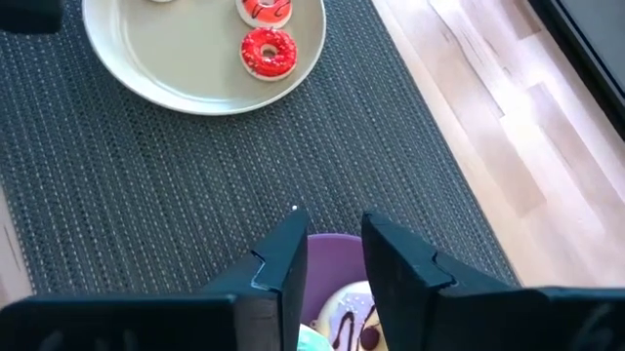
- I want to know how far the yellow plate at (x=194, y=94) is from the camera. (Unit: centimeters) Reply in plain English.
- The camera is separated from the yellow plate at (x=194, y=94) by 27.0 cm.
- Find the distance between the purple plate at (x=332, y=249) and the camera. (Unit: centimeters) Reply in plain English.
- The purple plate at (x=332, y=249) lies at roughly 24.5 cm from the camera.
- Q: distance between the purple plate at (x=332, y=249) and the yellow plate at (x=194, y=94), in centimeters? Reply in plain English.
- The distance from the purple plate at (x=332, y=249) to the yellow plate at (x=194, y=94) is 17.3 cm.
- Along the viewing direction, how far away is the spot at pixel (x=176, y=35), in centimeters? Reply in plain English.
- The spot at pixel (x=176, y=35) appears at a camera distance of 27.8 cm.
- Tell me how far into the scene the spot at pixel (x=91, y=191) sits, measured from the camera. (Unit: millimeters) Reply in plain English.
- The spot at pixel (x=91, y=191) sits 242 mm from the camera.
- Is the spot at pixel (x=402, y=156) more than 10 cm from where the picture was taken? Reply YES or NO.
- YES
